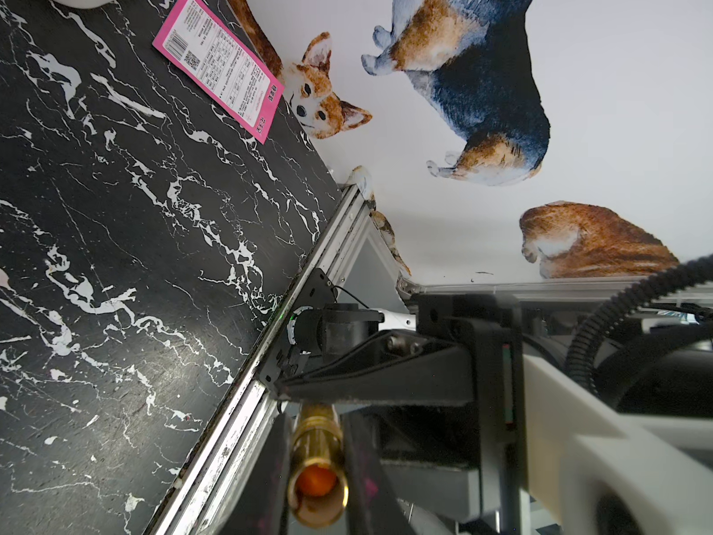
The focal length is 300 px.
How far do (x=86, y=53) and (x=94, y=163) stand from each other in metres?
0.11

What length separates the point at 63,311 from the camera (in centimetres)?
24.8

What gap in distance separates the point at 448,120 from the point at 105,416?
0.56 metres

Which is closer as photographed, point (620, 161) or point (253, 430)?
point (253, 430)

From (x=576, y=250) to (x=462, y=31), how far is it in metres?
0.38

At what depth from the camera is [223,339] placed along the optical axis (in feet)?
1.23

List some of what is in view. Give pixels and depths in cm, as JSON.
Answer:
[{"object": "lipstick", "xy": [318, 458], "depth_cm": 8.1}, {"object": "pink card", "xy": [222, 65], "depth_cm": 39.0}]

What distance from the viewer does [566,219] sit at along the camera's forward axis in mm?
521

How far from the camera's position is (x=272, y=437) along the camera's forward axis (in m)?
0.08

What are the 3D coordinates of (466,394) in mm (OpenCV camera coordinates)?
(43, 48, 128)

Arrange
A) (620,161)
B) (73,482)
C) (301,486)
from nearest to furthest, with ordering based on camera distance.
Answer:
1. (301,486)
2. (73,482)
3. (620,161)

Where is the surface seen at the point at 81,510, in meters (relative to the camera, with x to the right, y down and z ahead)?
(-0.257, 0.213, 0.254)

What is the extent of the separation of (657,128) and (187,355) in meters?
0.62

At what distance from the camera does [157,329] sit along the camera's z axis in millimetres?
313

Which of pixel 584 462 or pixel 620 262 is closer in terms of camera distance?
pixel 584 462

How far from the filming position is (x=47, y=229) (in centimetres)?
24.2

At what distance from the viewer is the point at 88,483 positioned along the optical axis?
0.26 m

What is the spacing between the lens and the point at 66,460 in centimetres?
24.6
